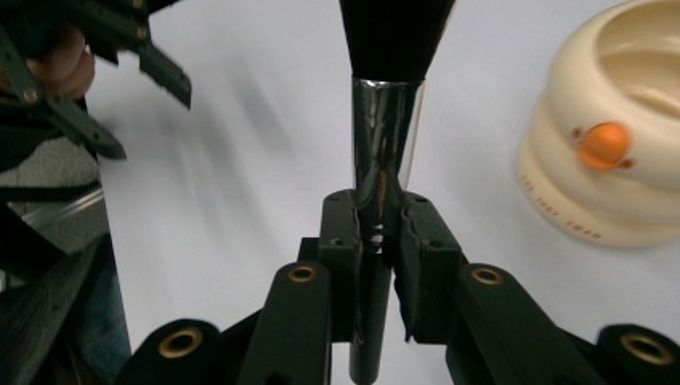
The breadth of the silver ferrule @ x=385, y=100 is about 1.4 centimeters.
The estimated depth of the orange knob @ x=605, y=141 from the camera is 13.9 centimeters.
